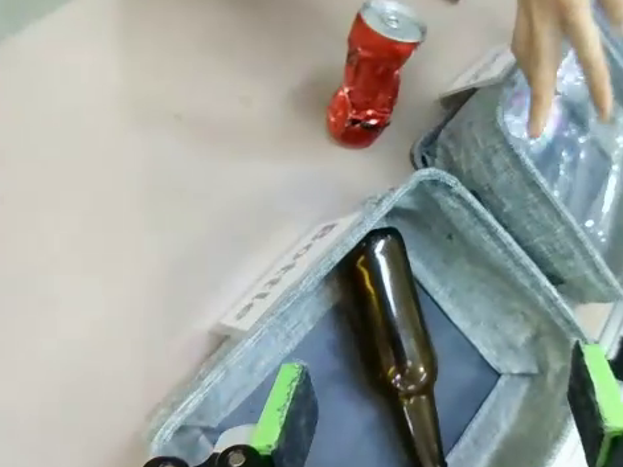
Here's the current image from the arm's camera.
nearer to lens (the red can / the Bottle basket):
the red can
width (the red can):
43 mm
